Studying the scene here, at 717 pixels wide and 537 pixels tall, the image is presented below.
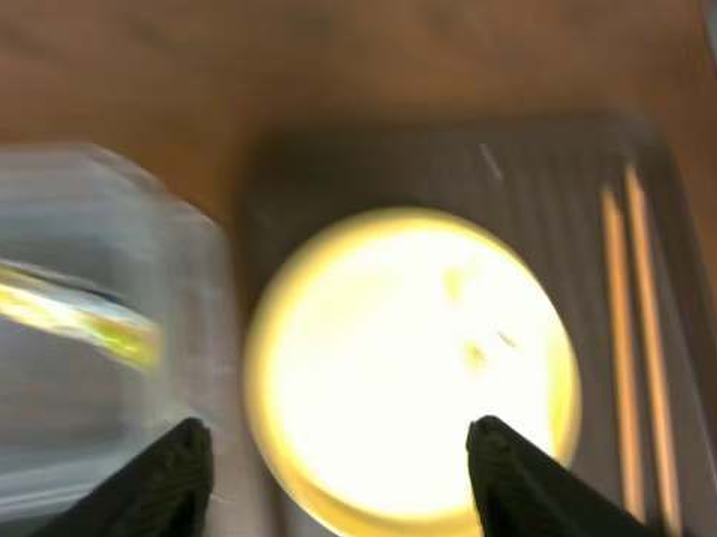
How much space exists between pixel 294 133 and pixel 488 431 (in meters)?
0.26

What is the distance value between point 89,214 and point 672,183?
378 mm

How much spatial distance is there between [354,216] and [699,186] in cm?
25.4

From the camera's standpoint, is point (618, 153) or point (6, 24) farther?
point (618, 153)

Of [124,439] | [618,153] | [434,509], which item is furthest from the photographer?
[618,153]

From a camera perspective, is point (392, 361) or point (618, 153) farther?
point (618, 153)

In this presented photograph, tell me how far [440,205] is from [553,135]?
0.319 ft

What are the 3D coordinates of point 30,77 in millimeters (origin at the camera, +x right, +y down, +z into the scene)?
(-203, -118, 289)

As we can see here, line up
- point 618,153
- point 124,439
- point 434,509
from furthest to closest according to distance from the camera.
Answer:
point 618,153
point 434,509
point 124,439

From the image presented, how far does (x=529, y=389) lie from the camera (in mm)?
302

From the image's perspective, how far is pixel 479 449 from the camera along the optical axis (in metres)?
0.09

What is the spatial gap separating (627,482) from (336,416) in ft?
0.62

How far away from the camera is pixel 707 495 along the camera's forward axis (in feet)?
1.03

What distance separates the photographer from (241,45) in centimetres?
31.5

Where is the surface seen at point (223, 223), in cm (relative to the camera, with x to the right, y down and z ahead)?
(-8.1, -2.7, 29.0)

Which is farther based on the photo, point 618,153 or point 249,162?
point 618,153

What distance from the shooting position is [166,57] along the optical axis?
1.002 ft

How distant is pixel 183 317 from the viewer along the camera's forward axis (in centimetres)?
27.5

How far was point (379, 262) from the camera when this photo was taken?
29.8 cm

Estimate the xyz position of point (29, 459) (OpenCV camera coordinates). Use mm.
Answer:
(-177, 103, 250)

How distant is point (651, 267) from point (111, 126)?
36.1 centimetres

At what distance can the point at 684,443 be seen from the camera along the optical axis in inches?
12.54

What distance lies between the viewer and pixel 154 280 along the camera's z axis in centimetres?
27.2
